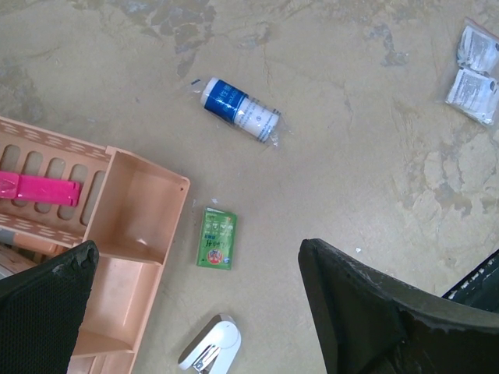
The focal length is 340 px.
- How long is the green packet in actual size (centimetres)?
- Around 5.7 centimeters, longest side.
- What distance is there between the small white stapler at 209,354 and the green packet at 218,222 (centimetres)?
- About 12.4 centimeters.
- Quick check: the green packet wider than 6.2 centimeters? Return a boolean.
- false
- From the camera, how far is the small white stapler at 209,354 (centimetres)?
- Maybe 31.4 centimeters.
